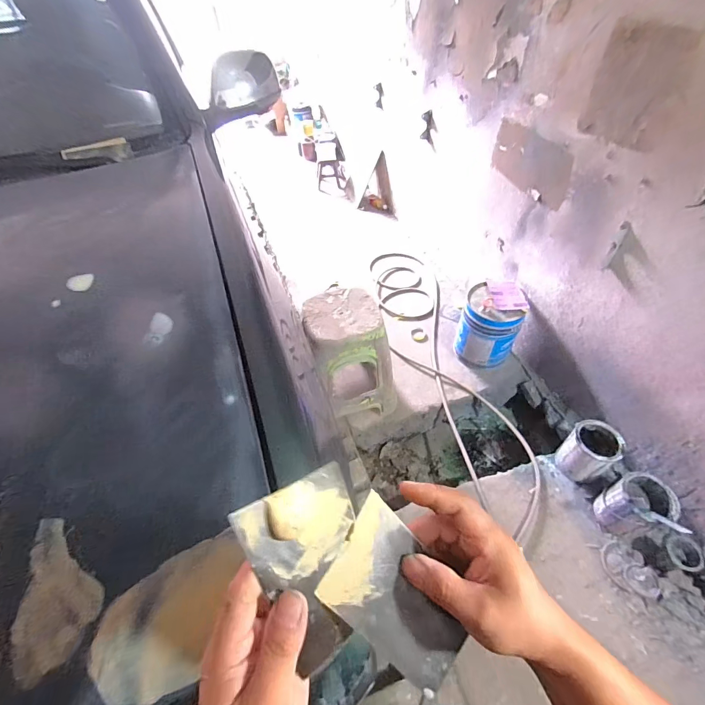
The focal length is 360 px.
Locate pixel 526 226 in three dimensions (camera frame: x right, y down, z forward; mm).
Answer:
(774, -560, 1624)

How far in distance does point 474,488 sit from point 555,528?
12.27 inches

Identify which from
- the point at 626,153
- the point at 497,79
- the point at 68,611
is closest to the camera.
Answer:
the point at 68,611

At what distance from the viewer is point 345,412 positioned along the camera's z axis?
1552 millimetres

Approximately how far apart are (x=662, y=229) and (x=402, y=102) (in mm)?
1820

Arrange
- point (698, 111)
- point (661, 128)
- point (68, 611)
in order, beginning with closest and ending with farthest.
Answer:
1. point (68, 611)
2. point (698, 111)
3. point (661, 128)

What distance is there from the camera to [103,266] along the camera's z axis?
630mm

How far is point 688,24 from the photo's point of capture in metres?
0.901

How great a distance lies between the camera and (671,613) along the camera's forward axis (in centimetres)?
116.3

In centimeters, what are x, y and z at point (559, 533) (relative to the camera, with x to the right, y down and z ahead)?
(76.2, 66.6, 134.4)

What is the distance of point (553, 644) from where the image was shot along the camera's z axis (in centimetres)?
24.7

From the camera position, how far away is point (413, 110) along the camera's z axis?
2.204 metres

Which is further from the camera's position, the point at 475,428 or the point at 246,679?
the point at 475,428

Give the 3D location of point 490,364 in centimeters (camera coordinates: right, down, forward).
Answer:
(66.8, 5.8, 177.2)

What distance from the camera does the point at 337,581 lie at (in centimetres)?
24.9

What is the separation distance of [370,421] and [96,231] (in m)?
1.258

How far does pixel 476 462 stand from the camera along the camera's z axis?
177.0cm

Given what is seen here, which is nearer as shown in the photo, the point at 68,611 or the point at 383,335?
the point at 68,611

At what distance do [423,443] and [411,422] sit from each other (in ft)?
0.549

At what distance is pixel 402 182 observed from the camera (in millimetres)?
2595

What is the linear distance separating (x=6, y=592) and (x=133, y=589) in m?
0.116
